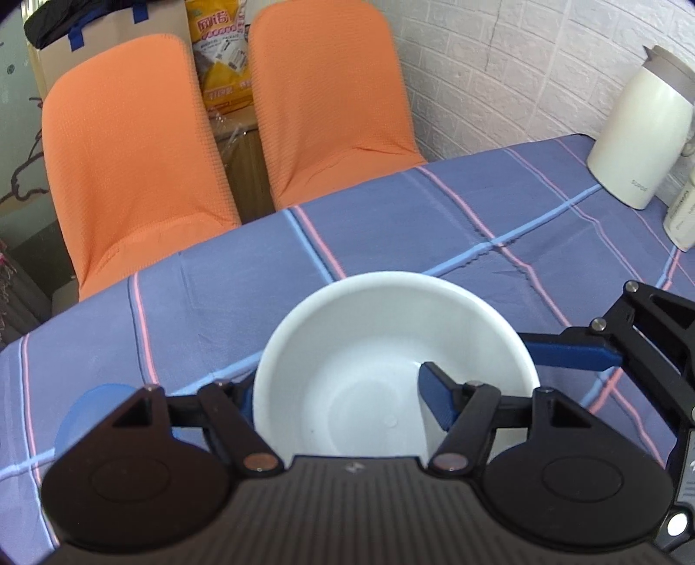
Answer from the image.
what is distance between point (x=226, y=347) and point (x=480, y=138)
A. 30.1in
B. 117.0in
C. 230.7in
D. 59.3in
A
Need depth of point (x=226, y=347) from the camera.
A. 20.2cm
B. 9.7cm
A
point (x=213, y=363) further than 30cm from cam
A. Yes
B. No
B
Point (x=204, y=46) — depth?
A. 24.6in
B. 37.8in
A
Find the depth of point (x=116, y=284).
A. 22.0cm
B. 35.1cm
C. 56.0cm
A
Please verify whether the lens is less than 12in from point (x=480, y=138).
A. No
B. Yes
A
